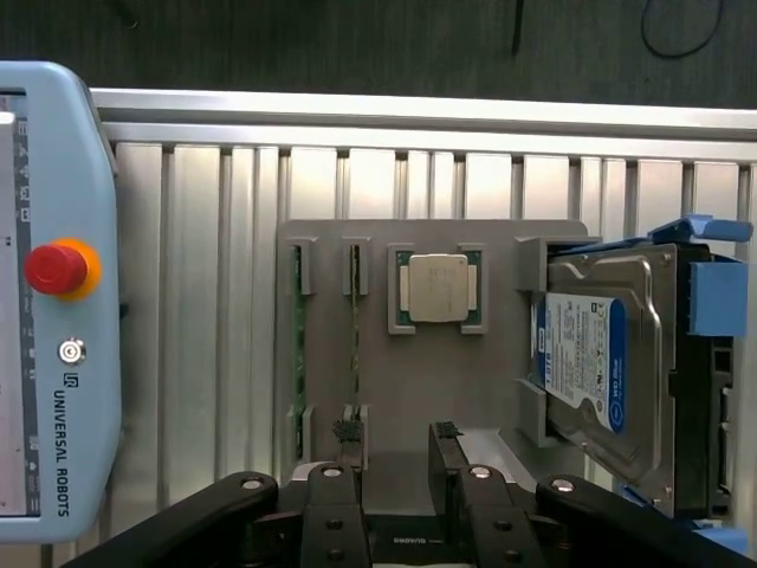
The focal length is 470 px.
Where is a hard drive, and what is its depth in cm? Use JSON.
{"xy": [634, 385], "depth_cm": 18.7}
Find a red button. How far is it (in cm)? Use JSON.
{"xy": [56, 266], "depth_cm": 25.9}
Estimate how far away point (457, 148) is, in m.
0.319
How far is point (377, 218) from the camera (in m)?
0.317
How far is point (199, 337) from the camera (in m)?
0.319
